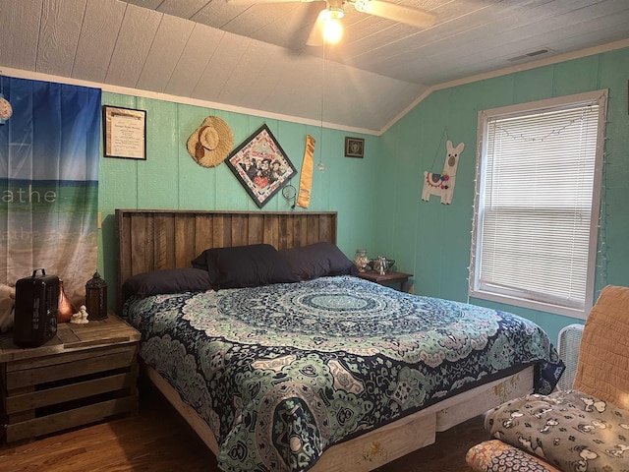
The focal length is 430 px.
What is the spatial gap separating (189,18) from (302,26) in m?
0.68

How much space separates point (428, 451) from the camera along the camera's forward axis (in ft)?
7.50

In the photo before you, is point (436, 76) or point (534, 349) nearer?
point (534, 349)

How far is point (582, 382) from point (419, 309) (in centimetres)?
97

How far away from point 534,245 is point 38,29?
3.59 meters

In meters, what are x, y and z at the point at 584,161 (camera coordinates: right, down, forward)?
(1.87, -0.51, 3.01)

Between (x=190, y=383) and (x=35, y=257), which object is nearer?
(x=190, y=383)

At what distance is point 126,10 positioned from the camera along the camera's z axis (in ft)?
8.18

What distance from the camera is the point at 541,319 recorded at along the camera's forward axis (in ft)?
10.7

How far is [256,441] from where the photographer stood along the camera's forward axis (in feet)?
5.11

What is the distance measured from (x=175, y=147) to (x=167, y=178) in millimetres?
250

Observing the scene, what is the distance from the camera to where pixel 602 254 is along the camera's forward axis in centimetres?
291

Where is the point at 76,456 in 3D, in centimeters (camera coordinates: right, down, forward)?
(-119, 110, 217)

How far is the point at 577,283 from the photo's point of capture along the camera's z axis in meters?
3.05

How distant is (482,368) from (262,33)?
2402 mm

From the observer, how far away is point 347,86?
3754 millimetres

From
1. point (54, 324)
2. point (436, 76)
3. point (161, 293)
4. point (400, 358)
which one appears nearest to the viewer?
point (400, 358)

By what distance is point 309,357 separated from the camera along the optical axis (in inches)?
69.9

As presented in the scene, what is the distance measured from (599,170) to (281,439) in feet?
8.93

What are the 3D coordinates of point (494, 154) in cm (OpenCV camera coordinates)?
(147, -66, 355)

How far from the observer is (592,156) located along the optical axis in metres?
2.97

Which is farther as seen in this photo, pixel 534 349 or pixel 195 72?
pixel 195 72

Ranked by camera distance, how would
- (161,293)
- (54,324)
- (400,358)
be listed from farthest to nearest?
1. (161,293)
2. (54,324)
3. (400,358)
